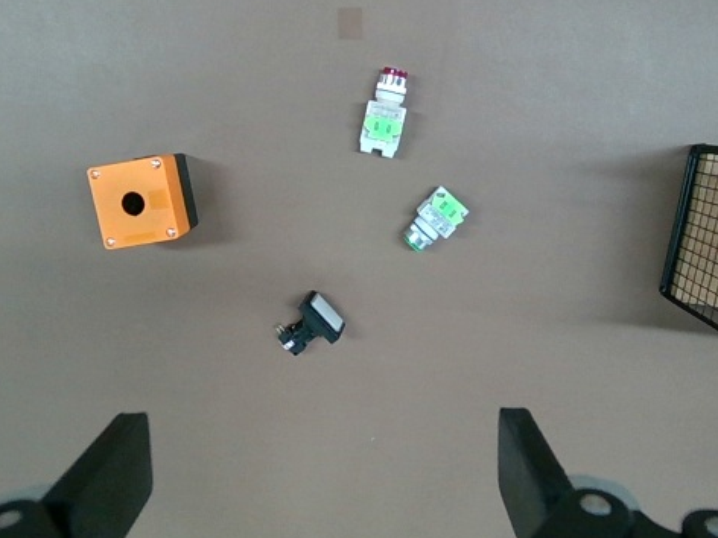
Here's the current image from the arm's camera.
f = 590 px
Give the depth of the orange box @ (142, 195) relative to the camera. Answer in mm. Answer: 532 mm
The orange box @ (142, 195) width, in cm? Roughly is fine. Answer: 9 cm
